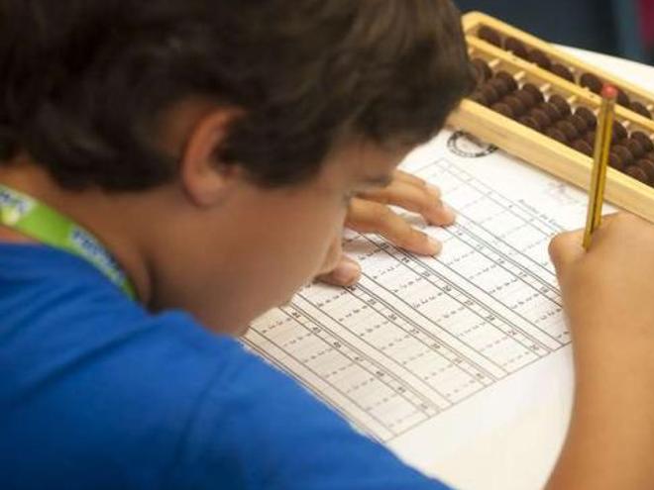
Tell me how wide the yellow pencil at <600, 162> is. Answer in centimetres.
0.7 cm
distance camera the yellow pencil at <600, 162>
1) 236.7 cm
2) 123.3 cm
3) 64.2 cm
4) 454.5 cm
2
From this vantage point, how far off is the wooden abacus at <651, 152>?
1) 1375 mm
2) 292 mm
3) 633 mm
1
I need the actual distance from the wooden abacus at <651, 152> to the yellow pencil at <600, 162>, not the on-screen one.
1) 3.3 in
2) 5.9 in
2
